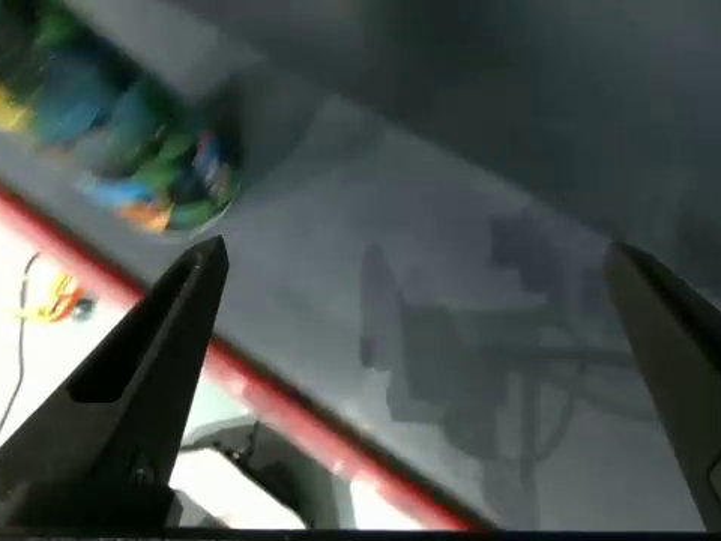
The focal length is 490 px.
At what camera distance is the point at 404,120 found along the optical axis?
26.6 cm

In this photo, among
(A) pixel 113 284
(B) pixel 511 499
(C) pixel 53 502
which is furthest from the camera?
(A) pixel 113 284

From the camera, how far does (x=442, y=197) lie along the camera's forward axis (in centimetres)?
25.3

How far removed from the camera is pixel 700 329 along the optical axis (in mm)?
86

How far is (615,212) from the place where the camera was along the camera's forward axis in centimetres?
23.8

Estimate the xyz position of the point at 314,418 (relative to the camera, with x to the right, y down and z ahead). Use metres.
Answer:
(-0.022, 0.071, 0.236)

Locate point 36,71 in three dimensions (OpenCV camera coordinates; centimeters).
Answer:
(-10.3, -6.4, 16.1)

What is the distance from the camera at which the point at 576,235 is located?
0.782 feet

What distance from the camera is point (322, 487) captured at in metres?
0.299

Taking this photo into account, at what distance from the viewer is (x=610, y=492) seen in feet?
0.688

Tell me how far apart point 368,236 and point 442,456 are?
11.2cm

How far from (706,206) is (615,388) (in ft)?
0.335

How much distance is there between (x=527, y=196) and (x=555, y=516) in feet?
0.492

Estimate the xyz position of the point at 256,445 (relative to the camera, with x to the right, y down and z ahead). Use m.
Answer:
(-0.065, 0.110, 0.312)

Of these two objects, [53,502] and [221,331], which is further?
[221,331]

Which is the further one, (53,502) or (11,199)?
(11,199)

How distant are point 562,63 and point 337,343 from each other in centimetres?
19.2

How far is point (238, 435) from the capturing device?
0.317m

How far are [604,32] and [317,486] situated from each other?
0.308 m

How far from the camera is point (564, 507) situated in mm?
211

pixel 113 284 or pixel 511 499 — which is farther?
pixel 113 284

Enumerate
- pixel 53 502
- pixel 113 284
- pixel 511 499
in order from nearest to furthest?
pixel 53 502 → pixel 511 499 → pixel 113 284

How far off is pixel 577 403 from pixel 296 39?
249 mm
